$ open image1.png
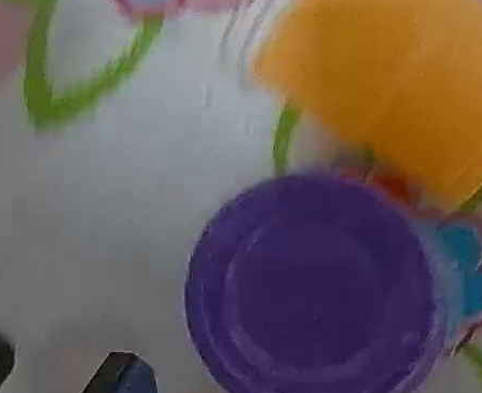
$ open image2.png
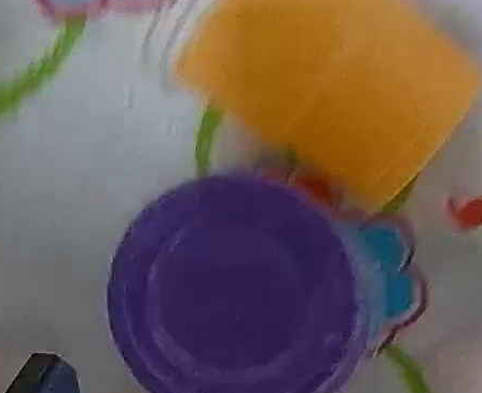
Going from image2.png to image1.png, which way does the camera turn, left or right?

left

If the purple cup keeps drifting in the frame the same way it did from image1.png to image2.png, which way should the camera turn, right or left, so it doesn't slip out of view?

left

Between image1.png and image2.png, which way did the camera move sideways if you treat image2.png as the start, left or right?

left

